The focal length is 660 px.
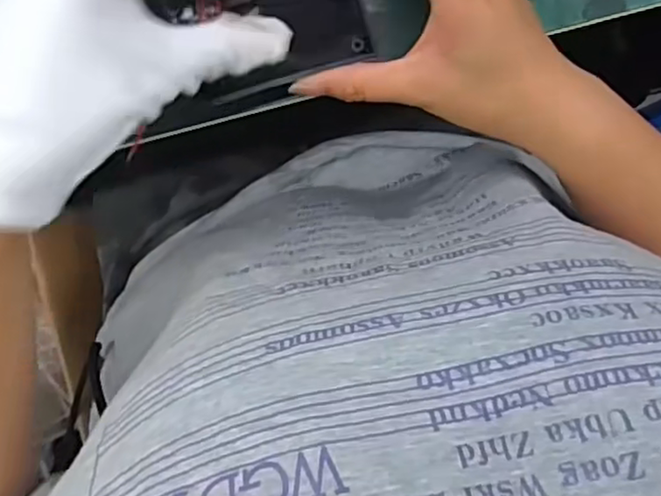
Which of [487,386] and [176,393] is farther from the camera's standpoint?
[176,393]

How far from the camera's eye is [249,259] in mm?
304

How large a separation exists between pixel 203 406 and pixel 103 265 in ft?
1.086

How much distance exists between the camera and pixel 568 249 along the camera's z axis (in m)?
0.251

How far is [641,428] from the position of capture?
0.198 metres

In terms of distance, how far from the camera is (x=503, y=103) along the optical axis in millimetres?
282

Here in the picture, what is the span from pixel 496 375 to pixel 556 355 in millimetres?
20

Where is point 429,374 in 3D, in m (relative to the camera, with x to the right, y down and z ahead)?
(0.033, 0.040, 0.222)

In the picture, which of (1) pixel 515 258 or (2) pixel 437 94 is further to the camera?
(2) pixel 437 94

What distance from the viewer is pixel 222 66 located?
0.865ft

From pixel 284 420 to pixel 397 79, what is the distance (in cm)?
14.9

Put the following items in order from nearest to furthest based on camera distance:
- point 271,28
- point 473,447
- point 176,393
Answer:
point 473,447, point 176,393, point 271,28

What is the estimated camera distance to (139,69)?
239 mm

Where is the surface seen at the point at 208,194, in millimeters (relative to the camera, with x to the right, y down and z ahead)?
(-85, -42, 482)

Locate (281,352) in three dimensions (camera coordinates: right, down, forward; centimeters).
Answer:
(-1.6, 3.4, 23.5)

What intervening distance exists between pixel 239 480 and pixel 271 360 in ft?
0.130

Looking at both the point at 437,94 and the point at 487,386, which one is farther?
the point at 437,94

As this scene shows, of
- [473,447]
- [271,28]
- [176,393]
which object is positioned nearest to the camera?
[473,447]

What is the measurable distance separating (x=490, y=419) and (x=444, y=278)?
0.057m

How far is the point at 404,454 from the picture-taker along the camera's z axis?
0.208 metres

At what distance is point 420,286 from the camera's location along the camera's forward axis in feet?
0.812

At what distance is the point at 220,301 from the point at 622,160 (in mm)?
191

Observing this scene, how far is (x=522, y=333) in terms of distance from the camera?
22.3cm
